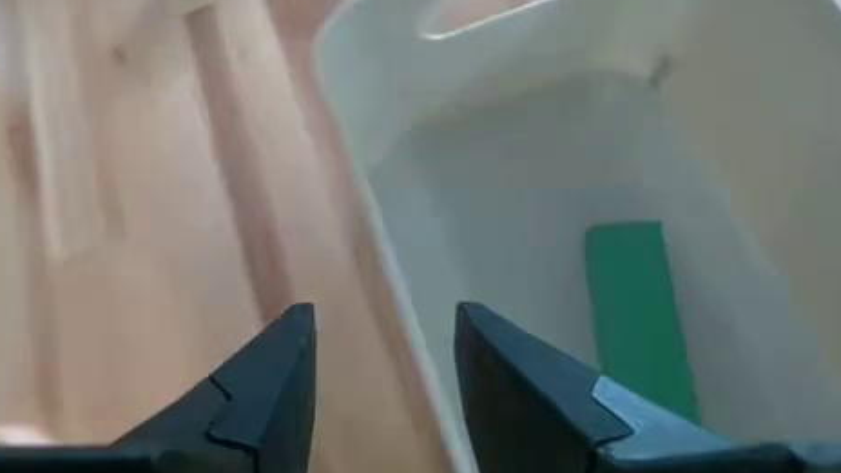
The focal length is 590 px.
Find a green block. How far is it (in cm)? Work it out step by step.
Location: (640, 341)
Edge pixels: (596, 334), (679, 317)
Apparent size = √((679 - 596)² + (334 - 317)²) = 85 px
Real size ≈ 2.8 cm
Distance = focal length × real size / apparent size = 590 × 2.8 / 85 = 19.4 cm
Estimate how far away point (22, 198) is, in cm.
28.3
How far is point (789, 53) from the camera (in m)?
0.175
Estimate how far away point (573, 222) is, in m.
0.230
